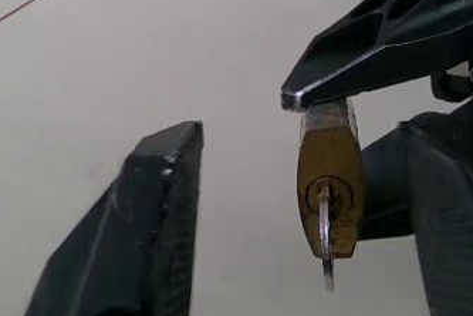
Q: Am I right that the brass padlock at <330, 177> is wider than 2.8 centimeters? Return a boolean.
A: False
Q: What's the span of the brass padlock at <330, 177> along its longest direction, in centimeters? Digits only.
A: 3.1
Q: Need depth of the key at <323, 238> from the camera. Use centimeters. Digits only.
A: 10.7
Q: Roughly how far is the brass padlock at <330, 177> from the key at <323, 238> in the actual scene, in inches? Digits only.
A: 0.5
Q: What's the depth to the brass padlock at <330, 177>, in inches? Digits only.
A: 4.1
